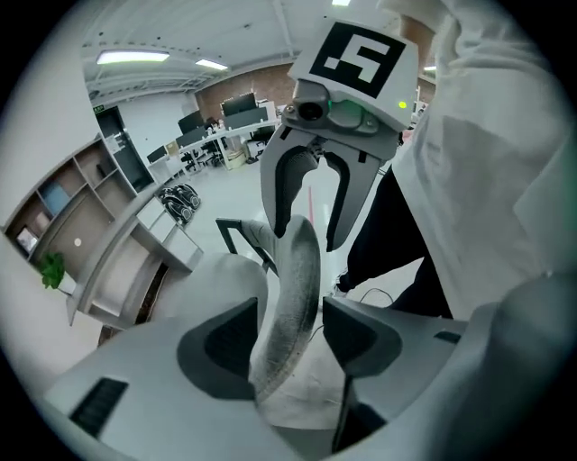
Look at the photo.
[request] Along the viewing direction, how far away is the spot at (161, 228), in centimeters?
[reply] ~77.0 cm
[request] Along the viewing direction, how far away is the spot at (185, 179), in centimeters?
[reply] ~292.4 cm
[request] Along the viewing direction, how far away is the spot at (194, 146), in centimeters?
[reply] ~219.2 cm
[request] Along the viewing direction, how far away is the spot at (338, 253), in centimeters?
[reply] ~102.4 cm
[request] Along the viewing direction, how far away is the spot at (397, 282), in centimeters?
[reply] ~80.0 cm
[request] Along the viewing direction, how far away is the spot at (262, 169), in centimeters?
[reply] ~13.2 cm
